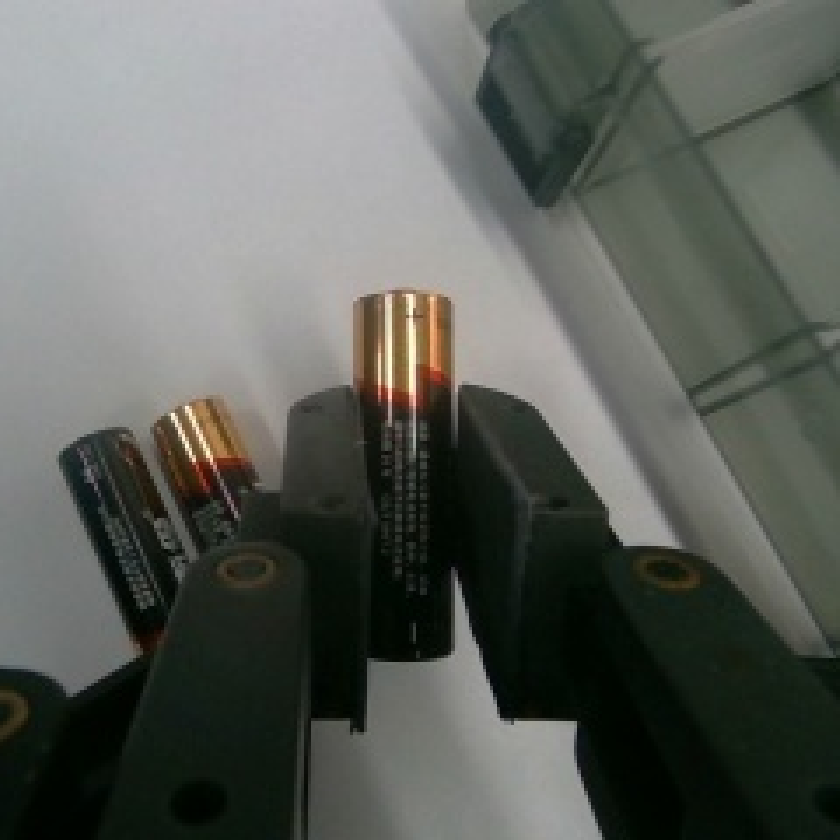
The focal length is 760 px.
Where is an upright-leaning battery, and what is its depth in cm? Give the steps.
Position in the image: (404, 320)
Edges: (404, 292), (404, 659)
Size in pixels = 659 - 292 = 367 px
Actual size ~ 4.5 cm
Depth = focal length * actual size / size in pixels = 760 * 4.5 / 367 = 9.3 cm
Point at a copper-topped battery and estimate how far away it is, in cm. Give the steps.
Position in the image: (197, 442)
Edges: (173, 485), (245, 458)
Size in pixels = sqrt((245 - 173)**2 + (485 - 458)**2) = 77 px
Actual size ~ 1.3 cm
Depth = focal length * actual size / size in pixels = 760 * 1.3 / 77 = 12.8 cm
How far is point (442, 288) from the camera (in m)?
0.15
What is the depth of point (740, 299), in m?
0.11
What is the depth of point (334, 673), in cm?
7.4
